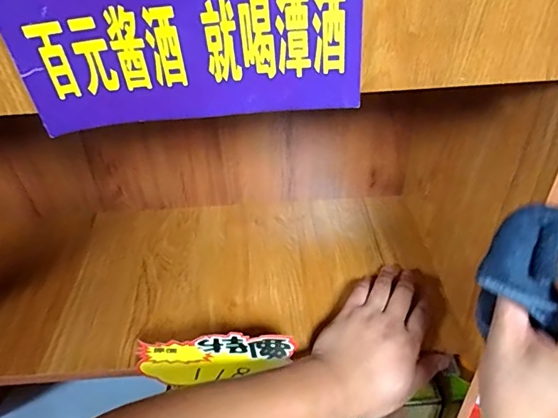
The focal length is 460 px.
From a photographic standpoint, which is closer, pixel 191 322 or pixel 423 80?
pixel 423 80

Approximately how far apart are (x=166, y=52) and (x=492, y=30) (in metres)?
0.196

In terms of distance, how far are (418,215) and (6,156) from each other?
592 mm

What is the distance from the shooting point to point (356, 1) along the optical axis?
249 mm

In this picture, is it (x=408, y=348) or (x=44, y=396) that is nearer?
(x=408, y=348)

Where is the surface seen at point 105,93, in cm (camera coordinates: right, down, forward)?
(-10.9, -7.3, 28.0)

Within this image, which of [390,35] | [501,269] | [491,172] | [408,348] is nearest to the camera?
[390,35]

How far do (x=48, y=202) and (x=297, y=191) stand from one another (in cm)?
37.8

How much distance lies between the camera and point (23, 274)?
2.053ft

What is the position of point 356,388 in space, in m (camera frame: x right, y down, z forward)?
(0.075, 0.173, 0.461)

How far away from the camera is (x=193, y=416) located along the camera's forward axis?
1.244ft

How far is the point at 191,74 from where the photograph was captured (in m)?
0.276

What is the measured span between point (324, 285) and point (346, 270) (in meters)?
0.039

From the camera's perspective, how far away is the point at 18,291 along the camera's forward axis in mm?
604

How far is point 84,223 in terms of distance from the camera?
68.5 centimetres

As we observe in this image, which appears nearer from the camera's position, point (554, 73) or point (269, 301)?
point (554, 73)

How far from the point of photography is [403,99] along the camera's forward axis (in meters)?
0.593

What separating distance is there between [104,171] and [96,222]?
0.081 m

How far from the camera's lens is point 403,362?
0.486 metres

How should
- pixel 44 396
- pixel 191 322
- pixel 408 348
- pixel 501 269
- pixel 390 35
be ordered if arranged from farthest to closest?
1. pixel 44 396
2. pixel 191 322
3. pixel 408 348
4. pixel 501 269
5. pixel 390 35

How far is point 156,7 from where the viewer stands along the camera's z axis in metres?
0.244

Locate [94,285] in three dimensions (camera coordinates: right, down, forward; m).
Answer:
(-0.241, 0.098, 0.604)

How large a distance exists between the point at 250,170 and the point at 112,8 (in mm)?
439
